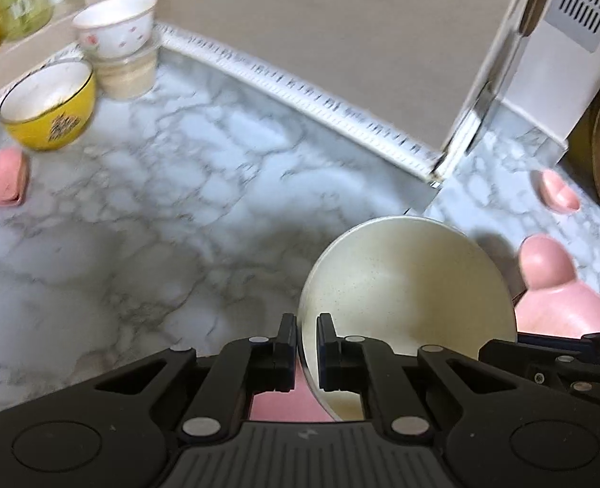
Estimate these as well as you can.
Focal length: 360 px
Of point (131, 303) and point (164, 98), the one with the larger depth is point (164, 98).
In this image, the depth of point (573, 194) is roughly four hundred eight millimetres.
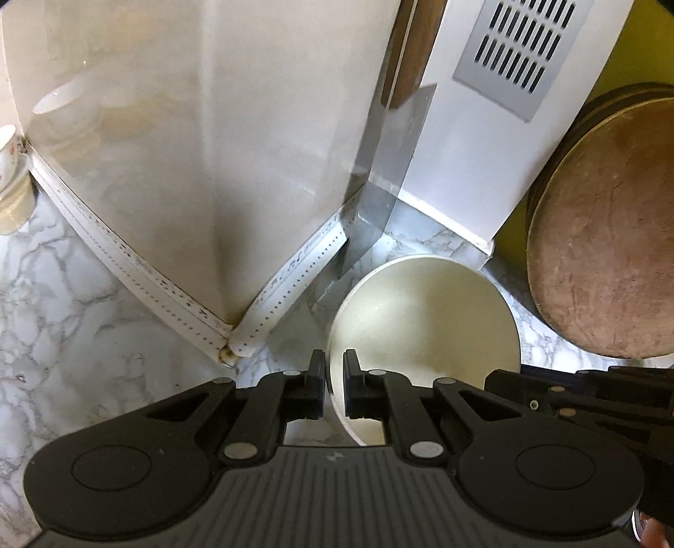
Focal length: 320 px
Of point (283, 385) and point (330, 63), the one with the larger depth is point (330, 63).
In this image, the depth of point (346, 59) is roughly one hundred thirty-four millimetres.
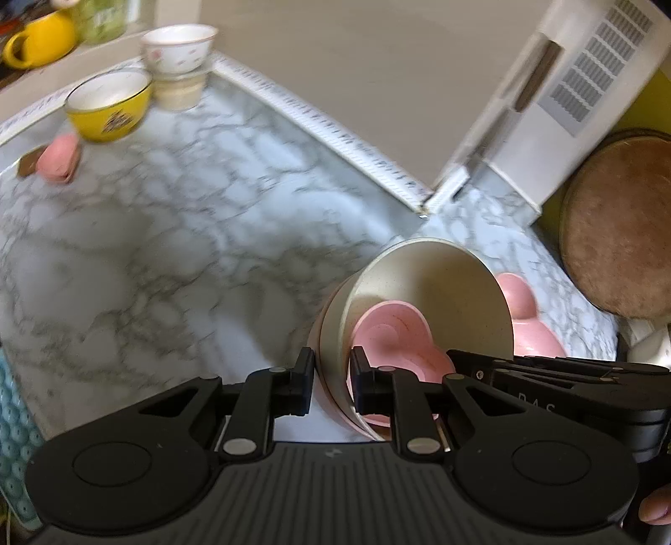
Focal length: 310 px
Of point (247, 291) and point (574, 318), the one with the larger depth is point (574, 318).
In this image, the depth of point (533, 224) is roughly five hundred thirty-eight millimetres.
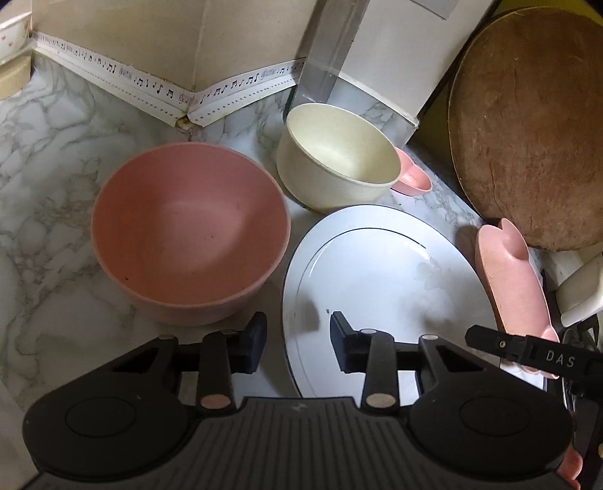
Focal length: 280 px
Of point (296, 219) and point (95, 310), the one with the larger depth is point (296, 219).
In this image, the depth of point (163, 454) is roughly thirty-nine millimetres.
